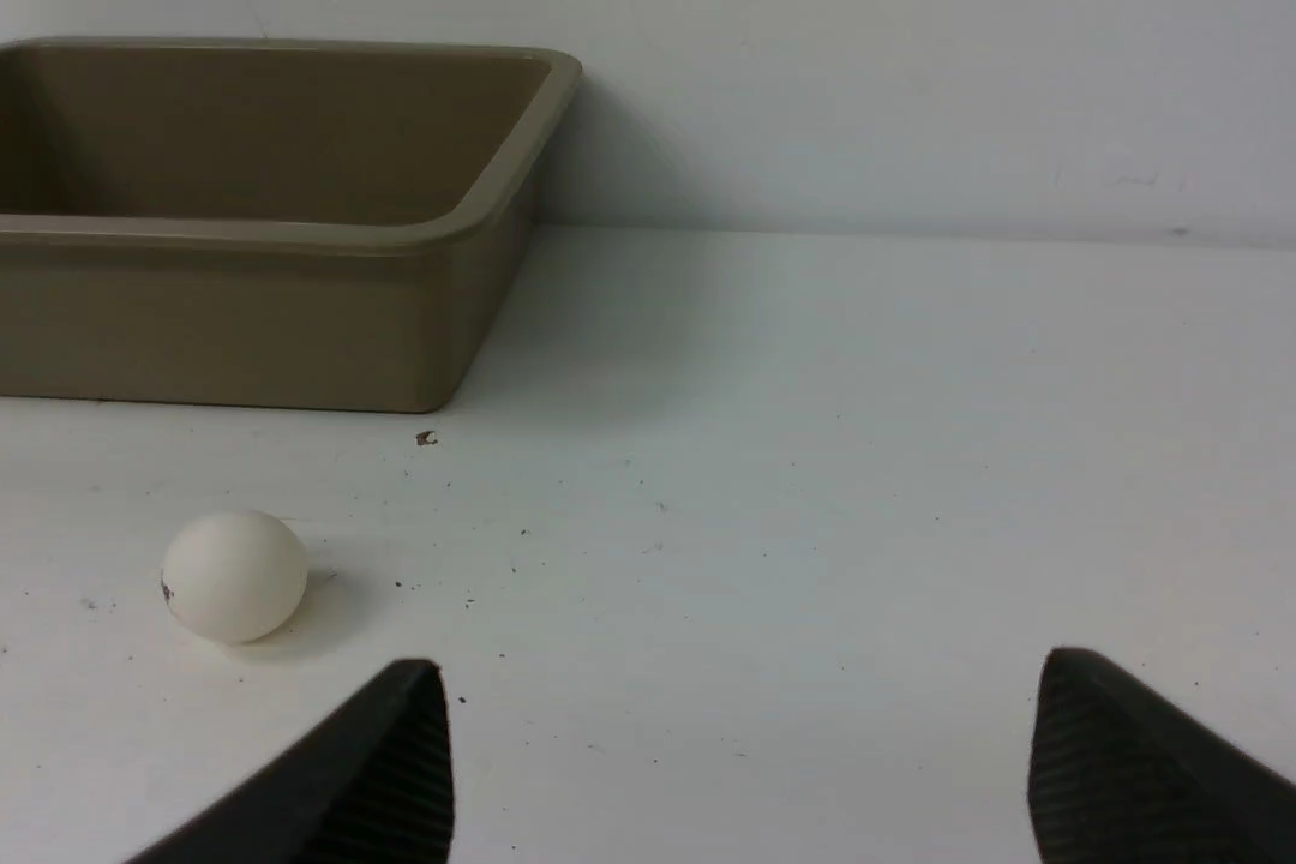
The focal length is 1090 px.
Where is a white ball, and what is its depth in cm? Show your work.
Pixel: (237, 562)
Opposite edges: (234, 511), (234, 642)
Apparent span = 642 - 511 = 131 px
Actual span ≈ 4.0 cm
Depth = focal length × actual span / apparent span = 1090 × 4.0 / 131 = 33.3 cm
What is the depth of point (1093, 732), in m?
0.101
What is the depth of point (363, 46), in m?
0.537
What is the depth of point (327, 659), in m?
0.331
